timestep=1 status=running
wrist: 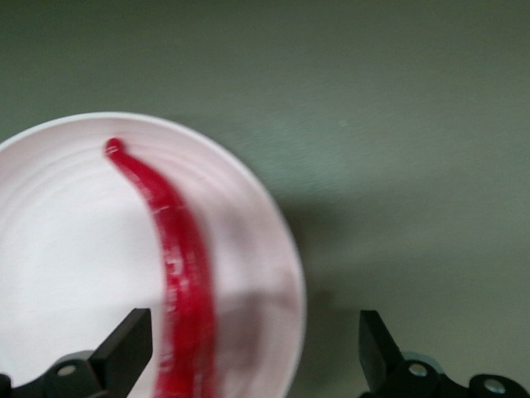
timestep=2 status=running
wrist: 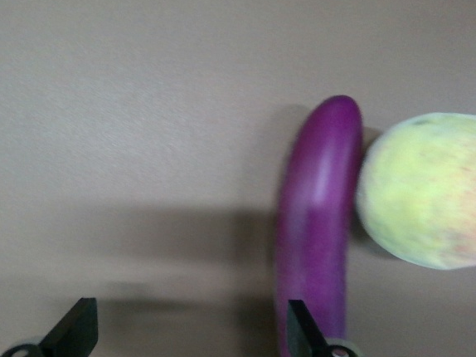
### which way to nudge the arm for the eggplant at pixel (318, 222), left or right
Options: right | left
right

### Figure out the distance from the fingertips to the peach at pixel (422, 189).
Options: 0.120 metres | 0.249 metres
0.120 metres

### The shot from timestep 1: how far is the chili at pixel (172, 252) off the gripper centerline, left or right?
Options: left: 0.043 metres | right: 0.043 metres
left: 0.043 metres

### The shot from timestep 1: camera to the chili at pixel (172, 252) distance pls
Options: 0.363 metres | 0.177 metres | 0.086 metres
0.177 metres

